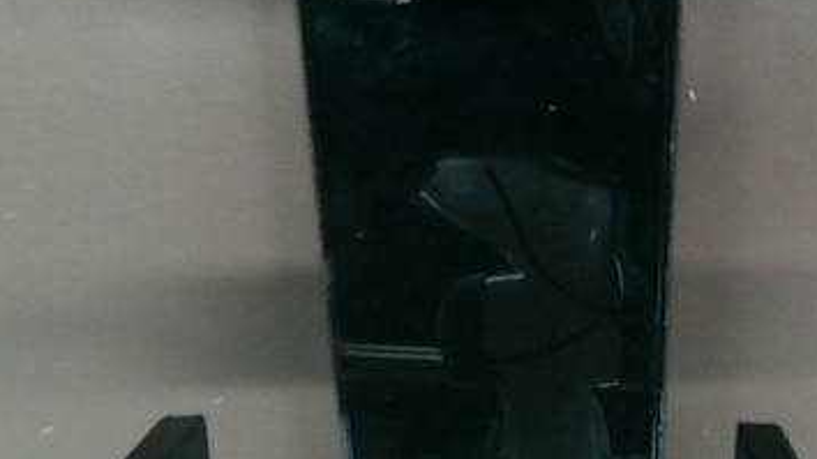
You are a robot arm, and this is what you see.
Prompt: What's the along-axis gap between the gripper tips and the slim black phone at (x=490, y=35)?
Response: 0.7 cm forward.

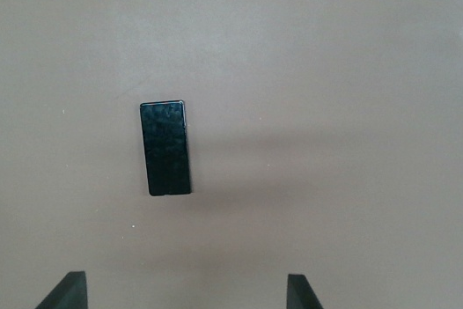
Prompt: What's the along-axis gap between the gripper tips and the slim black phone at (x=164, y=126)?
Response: 40.8 cm forward.

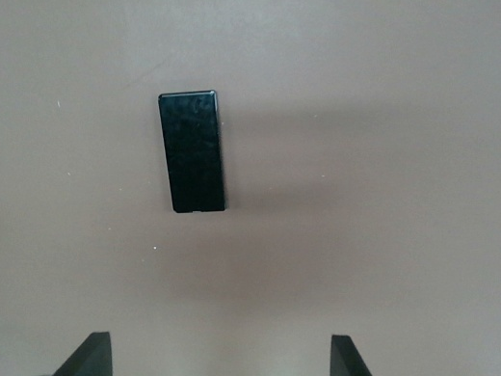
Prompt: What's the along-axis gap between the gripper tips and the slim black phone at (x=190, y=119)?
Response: 32.0 cm forward.

